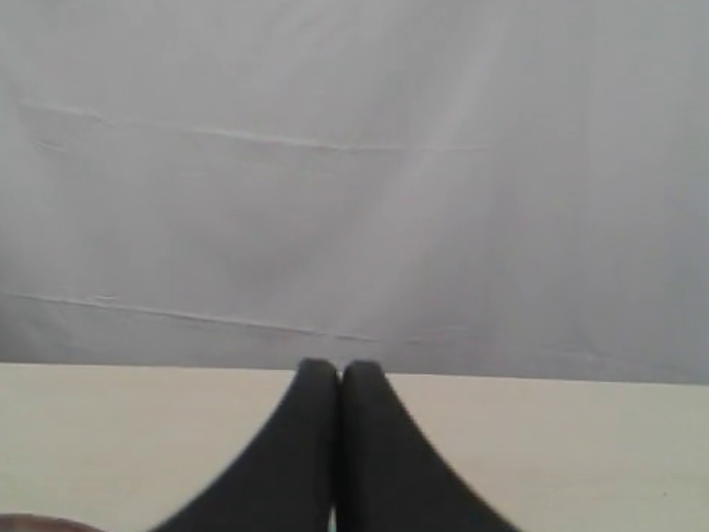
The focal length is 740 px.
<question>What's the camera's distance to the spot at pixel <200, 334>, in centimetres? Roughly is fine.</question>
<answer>105 cm</answer>
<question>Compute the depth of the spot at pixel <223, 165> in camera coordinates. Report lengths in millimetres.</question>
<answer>967 mm</answer>
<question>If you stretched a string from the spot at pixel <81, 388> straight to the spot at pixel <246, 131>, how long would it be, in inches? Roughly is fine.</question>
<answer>16 in</answer>
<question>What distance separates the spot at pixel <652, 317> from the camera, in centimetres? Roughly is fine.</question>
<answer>98 cm</answer>
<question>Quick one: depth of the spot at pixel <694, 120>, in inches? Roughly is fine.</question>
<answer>35 in</answer>
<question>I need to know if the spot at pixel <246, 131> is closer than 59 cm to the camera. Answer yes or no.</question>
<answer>no</answer>
